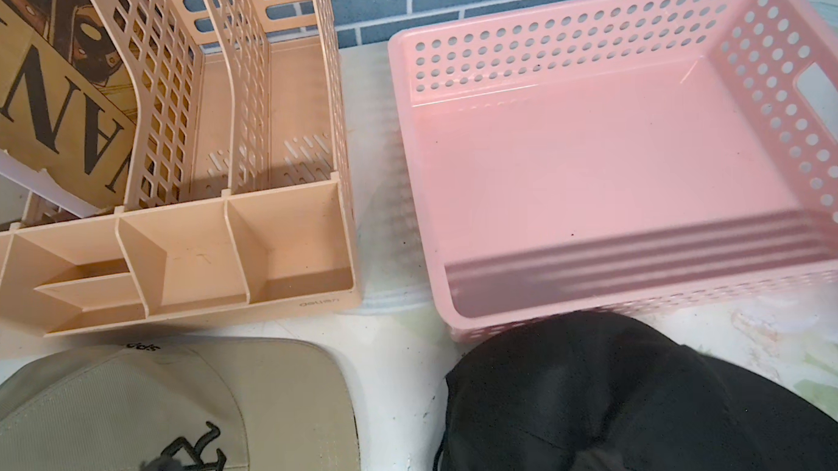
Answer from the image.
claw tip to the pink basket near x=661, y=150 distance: 41 centimeters
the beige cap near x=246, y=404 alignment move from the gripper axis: left: 10 centimeters, then down: 16 centimeters
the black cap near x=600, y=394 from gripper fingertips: 18 centimeters
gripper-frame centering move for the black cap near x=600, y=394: right: 12 centimeters, then down: 9 centimeters
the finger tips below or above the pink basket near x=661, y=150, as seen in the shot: below
